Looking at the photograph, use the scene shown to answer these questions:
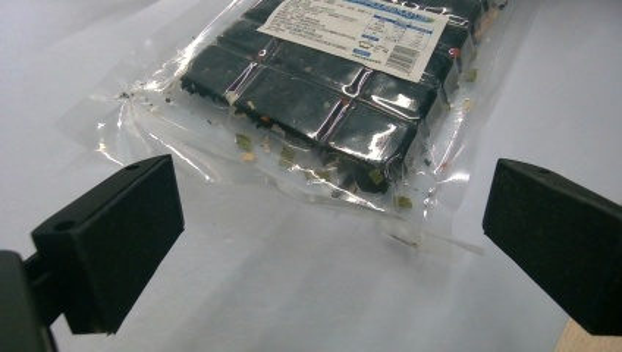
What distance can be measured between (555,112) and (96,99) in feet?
0.835

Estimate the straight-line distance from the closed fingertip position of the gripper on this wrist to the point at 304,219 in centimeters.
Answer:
3.4

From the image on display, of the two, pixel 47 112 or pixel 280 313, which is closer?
pixel 280 313

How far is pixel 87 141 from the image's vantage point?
0.544 ft

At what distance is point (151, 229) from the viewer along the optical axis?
7.9 cm

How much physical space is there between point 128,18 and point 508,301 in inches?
10.81

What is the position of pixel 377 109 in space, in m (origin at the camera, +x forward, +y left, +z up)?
(0.147, -0.032, 0.031)

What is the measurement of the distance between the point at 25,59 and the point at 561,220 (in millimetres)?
282

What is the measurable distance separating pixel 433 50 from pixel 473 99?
3.5 cm

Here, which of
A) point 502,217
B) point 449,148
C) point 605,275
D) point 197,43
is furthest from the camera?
point 197,43

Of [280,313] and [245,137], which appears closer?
[280,313]

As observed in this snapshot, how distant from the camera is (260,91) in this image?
156mm

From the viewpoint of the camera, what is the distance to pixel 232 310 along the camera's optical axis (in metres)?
0.123

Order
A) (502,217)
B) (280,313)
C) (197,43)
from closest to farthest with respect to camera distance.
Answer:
1. (502,217)
2. (280,313)
3. (197,43)

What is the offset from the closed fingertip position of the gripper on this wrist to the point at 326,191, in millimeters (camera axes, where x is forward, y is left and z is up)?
(35, 3, -1)

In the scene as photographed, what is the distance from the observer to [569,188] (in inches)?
2.81

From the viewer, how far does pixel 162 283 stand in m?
0.128

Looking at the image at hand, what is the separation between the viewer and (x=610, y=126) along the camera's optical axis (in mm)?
163

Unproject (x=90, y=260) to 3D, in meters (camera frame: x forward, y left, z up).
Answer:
(0.059, 0.041, -0.016)

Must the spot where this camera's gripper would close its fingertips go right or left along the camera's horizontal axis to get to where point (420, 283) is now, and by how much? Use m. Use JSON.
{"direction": "right", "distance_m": 0.033}

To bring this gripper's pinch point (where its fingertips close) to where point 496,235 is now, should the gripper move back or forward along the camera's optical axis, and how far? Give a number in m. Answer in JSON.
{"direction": "back", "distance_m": 0.022}

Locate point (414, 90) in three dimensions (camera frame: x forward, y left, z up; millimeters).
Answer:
(152, -50, 41)

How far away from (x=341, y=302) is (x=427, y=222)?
5.2cm

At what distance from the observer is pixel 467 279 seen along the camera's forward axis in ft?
0.416

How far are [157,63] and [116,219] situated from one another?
15.9 cm

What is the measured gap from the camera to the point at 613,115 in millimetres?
167
